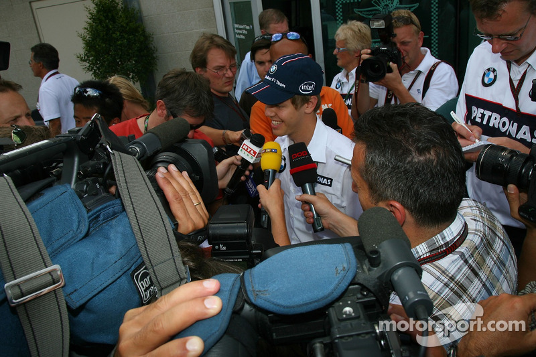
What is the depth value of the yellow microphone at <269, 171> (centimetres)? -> 135 cm
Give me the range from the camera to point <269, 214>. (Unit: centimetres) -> 129 cm
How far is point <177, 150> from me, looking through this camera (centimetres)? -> 95 cm
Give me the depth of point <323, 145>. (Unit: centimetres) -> 138 cm
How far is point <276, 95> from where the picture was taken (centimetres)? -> 142 cm
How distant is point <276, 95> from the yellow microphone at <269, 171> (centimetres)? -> 24 cm
